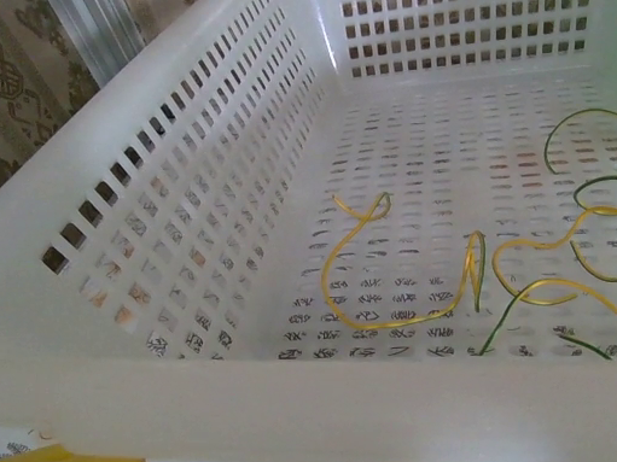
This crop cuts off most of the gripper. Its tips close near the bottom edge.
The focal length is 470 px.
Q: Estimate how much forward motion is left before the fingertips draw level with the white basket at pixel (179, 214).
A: About 111 mm along the axis.
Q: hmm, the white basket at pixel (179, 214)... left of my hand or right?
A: Confirmed: left.
